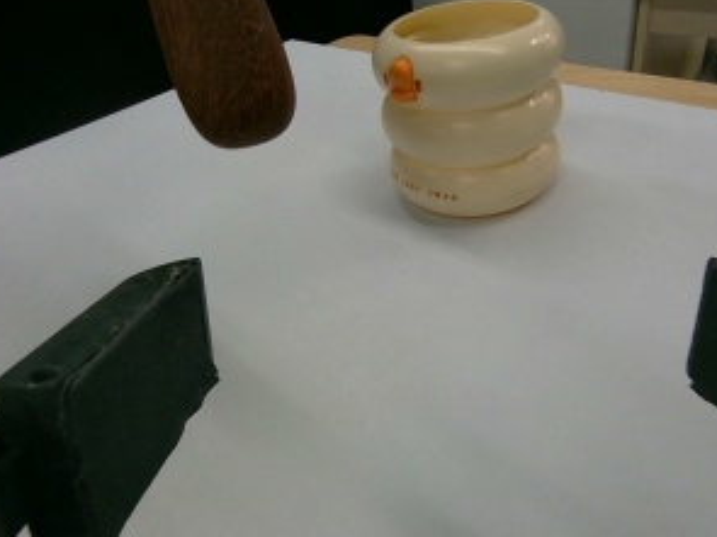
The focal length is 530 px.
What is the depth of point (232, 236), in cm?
32.4
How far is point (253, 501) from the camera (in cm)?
18.6
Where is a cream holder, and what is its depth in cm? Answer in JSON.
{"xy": [470, 105], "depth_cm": 25.9}
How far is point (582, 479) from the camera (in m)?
0.18
